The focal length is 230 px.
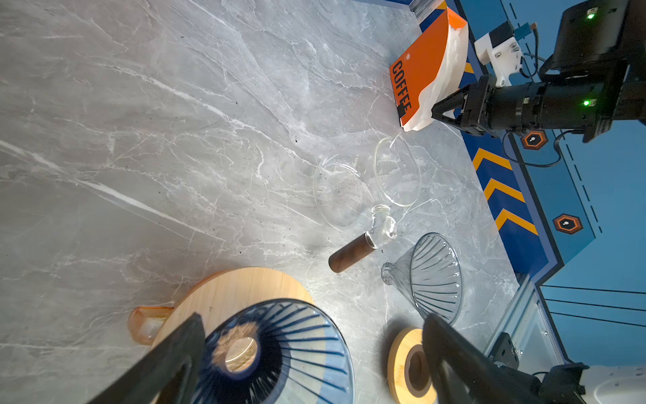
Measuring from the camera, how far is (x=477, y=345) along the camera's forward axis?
44.0 centimetres

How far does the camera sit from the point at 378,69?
17.87 inches

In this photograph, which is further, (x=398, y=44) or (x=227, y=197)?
(x=398, y=44)

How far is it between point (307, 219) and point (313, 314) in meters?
0.18

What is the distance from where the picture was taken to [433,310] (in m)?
0.30

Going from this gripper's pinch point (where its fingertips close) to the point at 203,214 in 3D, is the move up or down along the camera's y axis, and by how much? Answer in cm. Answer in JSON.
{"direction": "up", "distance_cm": 3.3}

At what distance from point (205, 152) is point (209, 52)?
0.413 feet

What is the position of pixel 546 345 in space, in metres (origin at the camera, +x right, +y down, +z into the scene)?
(0.594, 0.354, 0.578)

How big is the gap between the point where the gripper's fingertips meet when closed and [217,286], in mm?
84

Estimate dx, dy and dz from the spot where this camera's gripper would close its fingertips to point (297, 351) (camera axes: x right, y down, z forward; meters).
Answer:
(-0.010, 0.044, 0.055)

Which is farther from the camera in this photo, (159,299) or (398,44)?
(398,44)

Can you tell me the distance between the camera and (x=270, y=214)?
0.28m

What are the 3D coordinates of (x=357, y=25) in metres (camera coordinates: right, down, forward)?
(0.086, -0.317, 0.447)

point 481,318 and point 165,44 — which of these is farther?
point 481,318

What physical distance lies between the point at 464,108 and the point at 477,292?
35.5cm

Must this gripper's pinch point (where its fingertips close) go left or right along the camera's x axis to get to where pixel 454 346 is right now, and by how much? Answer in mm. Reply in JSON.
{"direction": "right", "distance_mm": 48}

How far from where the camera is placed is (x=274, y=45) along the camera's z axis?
337 millimetres

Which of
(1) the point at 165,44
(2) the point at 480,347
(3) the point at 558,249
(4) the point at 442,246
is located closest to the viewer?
(1) the point at 165,44

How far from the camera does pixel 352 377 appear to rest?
0.13 metres

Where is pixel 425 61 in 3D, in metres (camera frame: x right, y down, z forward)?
(0.193, -0.223, 0.395)

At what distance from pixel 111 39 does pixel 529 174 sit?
80.2 cm

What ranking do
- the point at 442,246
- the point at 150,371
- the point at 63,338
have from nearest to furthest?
the point at 150,371
the point at 63,338
the point at 442,246

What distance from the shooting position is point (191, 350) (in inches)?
3.26

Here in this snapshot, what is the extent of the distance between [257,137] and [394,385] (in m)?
0.35

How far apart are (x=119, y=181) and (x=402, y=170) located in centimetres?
41.2

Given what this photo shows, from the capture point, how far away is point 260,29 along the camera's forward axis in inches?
13.03

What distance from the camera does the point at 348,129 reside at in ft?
1.24
